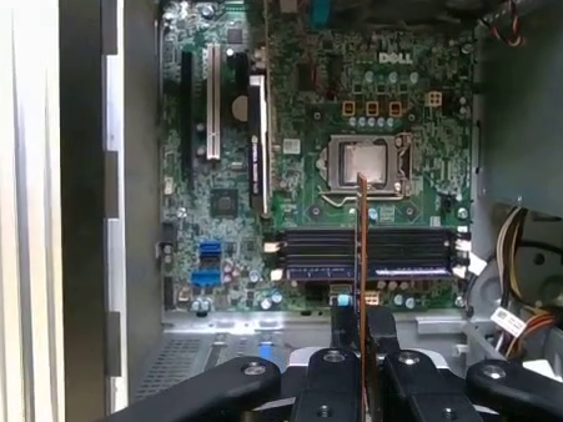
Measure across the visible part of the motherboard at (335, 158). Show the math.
Physical size ~ 24.4 cm
Edges: (163, 156), (471, 161)
Size in pixels = sqrt((471 - 163)**2 + (161 - 156)**2) = 308 px
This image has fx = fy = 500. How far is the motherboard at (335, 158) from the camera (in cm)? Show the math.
Distance from the camera = focal length * physical size / size in pixels = 500 * 24.4 / 308 = 39.6 cm
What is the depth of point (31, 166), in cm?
38.9
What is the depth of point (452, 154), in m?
0.40
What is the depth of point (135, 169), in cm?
32.8
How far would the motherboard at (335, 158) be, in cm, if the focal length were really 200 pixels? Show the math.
Distance from the camera = focal length * physical size / size in pixels = 200 * 24.4 / 308 = 15.8 cm
